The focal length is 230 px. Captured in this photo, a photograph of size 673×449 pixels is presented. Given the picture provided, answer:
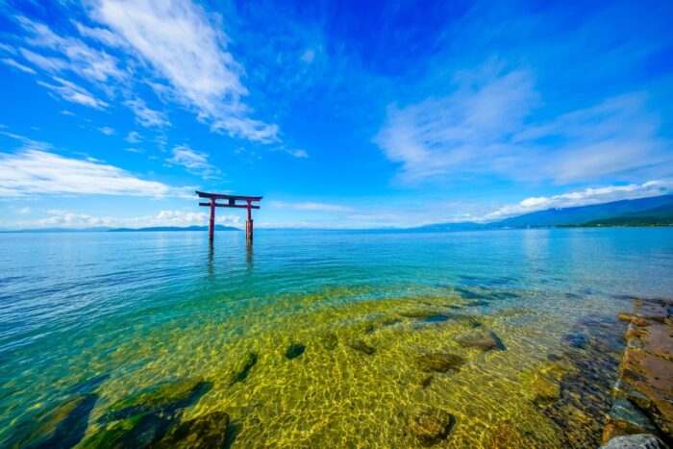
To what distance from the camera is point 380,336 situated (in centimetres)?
893

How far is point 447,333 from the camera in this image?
9.16 metres

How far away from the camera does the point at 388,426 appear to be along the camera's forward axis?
16.6 ft

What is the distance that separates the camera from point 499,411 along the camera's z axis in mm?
5363

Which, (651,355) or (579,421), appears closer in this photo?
(579,421)

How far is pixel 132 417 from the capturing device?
17.3ft

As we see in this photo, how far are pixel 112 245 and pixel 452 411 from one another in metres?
70.0

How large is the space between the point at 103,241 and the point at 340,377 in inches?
3530

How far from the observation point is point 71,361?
734cm

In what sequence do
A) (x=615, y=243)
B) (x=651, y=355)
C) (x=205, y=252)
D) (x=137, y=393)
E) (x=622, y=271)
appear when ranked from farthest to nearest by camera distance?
(x=615, y=243), (x=205, y=252), (x=622, y=271), (x=651, y=355), (x=137, y=393)

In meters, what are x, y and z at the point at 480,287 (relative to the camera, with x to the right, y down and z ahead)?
(9.76, 4.31, 15.59)

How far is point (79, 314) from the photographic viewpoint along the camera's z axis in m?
10.9

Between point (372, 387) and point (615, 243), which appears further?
point (615, 243)

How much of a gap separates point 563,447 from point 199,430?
24.3 feet

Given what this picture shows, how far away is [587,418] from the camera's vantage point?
503cm

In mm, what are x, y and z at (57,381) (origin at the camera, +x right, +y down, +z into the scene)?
(-7854, 4407, 6457)

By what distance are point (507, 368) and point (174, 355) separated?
34.8 feet

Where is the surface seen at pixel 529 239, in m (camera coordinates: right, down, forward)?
(55.04, 4.39, 65.56)

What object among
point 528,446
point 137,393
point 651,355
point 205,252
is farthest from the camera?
point 205,252

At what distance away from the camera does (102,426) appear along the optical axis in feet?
16.6

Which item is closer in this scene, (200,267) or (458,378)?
(458,378)

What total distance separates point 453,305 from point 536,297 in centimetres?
564

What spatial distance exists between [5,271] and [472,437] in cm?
3737
